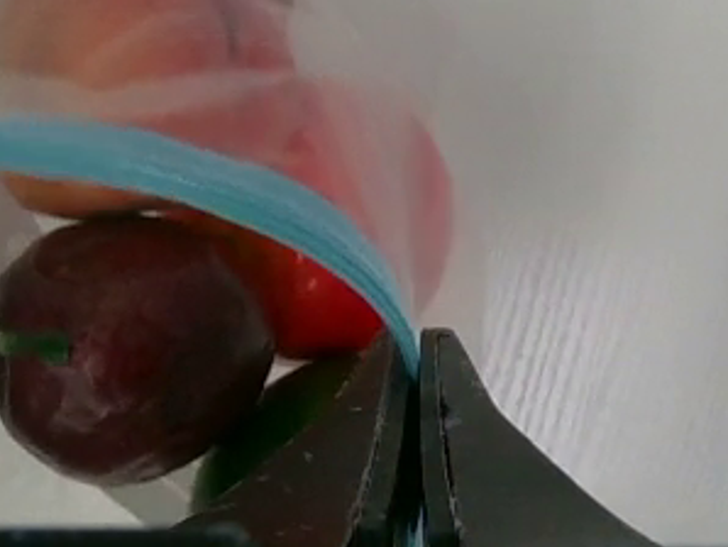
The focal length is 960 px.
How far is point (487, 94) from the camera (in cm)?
36.9
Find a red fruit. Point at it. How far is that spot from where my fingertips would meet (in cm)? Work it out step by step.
Where the fingertips would meet: at (415, 348), depth ≈ 14.9 cm
Red fruit: at (128, 343), depth ≈ 18.2 cm
Forward = object depth − fingertip depth = 18.2 − 14.9 = 3.3 cm
Right of the fingertips ≈ -5.6 cm
Down from the fingertips ≈ 0.4 cm
Total distance = √(forward² + right² + down²) = √(3.3² + (-5.6)² + 0.4²) = 6.5 cm
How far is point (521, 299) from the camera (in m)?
0.372
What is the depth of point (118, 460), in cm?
18.4
